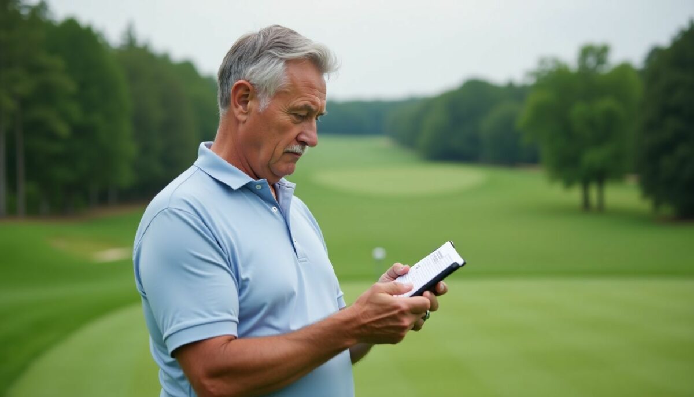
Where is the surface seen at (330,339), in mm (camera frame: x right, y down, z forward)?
(-49, 421, 1755)

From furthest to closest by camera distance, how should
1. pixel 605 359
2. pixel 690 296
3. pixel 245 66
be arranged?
pixel 690 296, pixel 605 359, pixel 245 66

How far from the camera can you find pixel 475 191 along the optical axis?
4081 cm

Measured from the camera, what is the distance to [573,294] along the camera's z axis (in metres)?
9.52

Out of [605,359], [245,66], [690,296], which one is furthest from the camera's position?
[690,296]

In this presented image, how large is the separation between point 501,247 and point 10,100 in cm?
2037

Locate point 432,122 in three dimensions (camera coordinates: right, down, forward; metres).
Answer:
(9.45, -8.30, 64.62)

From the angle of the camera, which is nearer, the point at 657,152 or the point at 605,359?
the point at 605,359

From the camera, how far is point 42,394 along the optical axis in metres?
5.77

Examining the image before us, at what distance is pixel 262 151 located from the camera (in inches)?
80.6

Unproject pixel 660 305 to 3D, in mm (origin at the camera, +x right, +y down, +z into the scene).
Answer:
(4547, 1546, 8516)

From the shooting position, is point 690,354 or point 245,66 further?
point 690,354

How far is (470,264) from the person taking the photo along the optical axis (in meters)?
20.6

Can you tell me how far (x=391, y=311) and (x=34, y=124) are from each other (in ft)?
96.2

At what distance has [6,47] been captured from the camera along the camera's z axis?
23375mm

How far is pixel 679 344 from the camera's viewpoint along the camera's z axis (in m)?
6.59

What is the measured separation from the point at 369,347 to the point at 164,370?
82cm

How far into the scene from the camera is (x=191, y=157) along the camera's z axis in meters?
39.8

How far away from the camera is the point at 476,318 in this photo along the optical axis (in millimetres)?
7734

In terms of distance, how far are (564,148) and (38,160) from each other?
28192mm

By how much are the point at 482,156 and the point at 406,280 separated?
61.7 meters

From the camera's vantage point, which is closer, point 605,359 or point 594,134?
point 605,359

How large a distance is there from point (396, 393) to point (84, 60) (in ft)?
97.0
